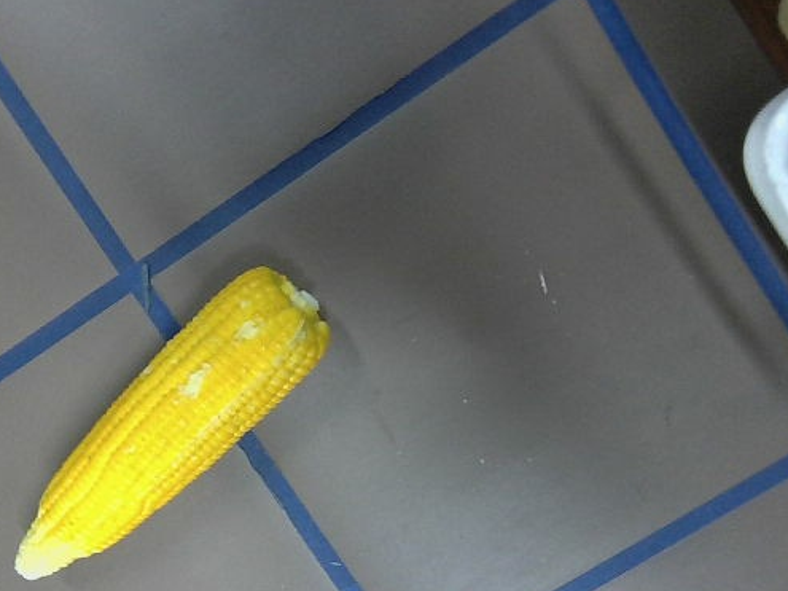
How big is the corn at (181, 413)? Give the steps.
Physical span ≈ 20.1 cm
Opposite edges: (21, 574), (304, 291)
Span in pixels = √((304 - 21)² + (574 - 291)²) = 400 px
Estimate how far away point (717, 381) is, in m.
0.35
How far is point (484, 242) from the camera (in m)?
0.35
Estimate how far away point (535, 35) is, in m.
0.33
